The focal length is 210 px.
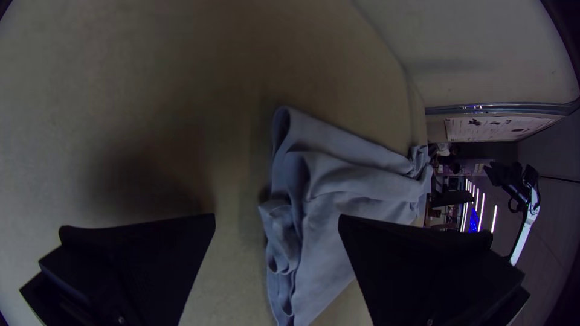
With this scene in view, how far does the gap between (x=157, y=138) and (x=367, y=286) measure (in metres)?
0.12

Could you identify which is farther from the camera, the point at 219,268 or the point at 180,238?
the point at 219,268

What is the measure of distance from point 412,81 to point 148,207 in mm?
780

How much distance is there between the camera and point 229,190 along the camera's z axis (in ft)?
0.42

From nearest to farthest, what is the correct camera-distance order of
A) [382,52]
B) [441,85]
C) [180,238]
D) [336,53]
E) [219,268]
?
[180,238]
[219,268]
[336,53]
[382,52]
[441,85]

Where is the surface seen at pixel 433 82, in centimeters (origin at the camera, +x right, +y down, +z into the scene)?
(55.3, -29.5, 54.0)

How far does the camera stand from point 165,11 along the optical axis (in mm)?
88

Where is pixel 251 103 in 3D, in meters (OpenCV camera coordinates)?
(-0.017, -0.042, 0.137)

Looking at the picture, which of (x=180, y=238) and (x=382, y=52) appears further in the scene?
(x=382, y=52)

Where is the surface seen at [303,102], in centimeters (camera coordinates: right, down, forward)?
(2.3, -5.4, 17.3)

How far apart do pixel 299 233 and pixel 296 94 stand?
0.360 ft

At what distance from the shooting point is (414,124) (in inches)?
21.23

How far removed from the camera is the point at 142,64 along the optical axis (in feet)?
0.28

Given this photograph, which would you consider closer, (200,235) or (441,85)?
(200,235)

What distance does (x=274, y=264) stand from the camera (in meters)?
0.14

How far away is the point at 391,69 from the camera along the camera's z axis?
15.82 inches

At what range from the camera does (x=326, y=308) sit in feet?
0.67

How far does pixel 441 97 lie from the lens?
65.3cm

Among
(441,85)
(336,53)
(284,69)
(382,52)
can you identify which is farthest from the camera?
(441,85)

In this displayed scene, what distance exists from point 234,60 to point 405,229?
136 mm

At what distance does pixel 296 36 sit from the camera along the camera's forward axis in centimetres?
16.9

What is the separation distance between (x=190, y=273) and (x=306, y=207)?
0.298 feet

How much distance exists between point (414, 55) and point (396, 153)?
32.4cm
